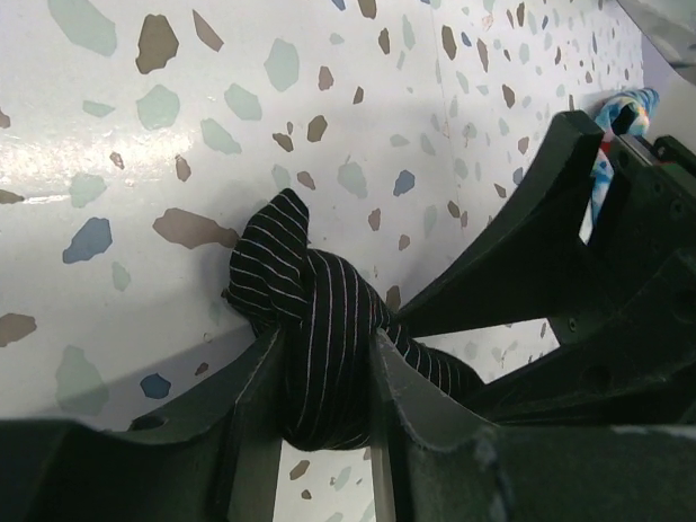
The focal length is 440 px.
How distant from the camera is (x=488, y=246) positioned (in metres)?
0.176

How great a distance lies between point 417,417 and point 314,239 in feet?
0.388

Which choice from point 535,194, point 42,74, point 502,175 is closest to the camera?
point 42,74

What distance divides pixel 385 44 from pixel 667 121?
129 millimetres

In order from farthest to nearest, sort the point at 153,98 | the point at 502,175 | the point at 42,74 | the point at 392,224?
the point at 502,175 → the point at 392,224 → the point at 153,98 → the point at 42,74

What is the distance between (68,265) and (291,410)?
75mm

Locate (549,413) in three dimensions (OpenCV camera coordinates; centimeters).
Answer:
(6.5, 4.9, 14.0)

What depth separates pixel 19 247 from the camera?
0.375 ft

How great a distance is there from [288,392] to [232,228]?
63 millimetres

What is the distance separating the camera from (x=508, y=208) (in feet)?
0.582

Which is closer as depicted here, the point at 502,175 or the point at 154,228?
the point at 154,228

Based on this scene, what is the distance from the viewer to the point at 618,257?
14.7cm

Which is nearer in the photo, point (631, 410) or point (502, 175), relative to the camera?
point (631, 410)

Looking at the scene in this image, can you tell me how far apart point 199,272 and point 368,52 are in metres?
0.132

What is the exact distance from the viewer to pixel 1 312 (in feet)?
0.367

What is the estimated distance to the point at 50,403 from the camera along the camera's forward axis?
0.119m

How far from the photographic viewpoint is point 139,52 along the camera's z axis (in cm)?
13.5

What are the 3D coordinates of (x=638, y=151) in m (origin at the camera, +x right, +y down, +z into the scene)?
(0.093, -0.035, 0.138)

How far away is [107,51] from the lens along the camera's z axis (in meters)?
0.129

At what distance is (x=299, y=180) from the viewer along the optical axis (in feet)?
0.587

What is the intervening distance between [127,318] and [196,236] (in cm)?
3.4

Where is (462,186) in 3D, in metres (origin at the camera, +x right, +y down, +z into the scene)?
(0.069, -0.045, 0.266)

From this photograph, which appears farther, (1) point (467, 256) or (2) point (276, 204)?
(1) point (467, 256)
